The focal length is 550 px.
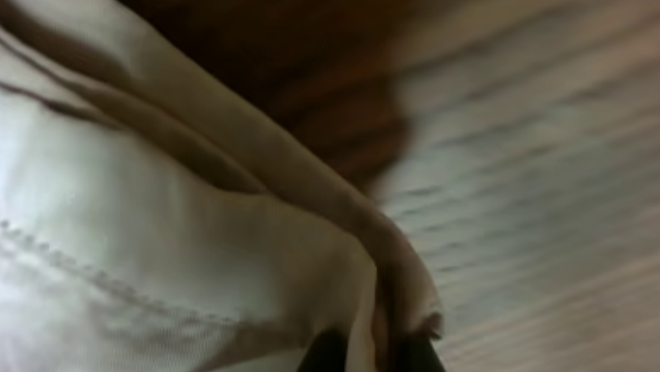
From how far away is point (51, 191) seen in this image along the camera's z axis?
11.1 centimetres

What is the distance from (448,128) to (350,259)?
0.102 feet

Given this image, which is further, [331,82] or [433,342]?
[433,342]

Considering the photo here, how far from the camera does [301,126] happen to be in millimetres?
106

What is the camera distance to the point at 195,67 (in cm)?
9.7

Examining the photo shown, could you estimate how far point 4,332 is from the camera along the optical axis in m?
0.135

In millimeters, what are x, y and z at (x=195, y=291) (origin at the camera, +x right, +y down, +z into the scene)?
(-28, 22, 118)

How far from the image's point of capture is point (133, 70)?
0.097 m

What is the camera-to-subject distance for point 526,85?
99 millimetres

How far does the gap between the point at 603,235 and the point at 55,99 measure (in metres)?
0.115

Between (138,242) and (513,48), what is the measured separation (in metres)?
0.083

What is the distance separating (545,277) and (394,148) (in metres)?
0.053

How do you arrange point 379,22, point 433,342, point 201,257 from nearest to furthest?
point 379,22 < point 201,257 < point 433,342

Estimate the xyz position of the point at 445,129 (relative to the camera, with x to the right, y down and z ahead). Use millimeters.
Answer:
(23, -11, 105)

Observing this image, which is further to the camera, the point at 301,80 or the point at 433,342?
the point at 433,342

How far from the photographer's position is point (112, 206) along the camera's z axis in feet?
0.368

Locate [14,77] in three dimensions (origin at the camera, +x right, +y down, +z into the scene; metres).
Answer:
(-0.055, -0.019, 0.099)

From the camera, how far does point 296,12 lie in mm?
92

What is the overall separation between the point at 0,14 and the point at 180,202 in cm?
4.4

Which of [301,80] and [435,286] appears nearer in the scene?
[301,80]

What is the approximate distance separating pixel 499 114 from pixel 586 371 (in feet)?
0.299

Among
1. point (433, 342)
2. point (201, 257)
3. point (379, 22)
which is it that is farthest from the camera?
point (433, 342)

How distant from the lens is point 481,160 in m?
0.109
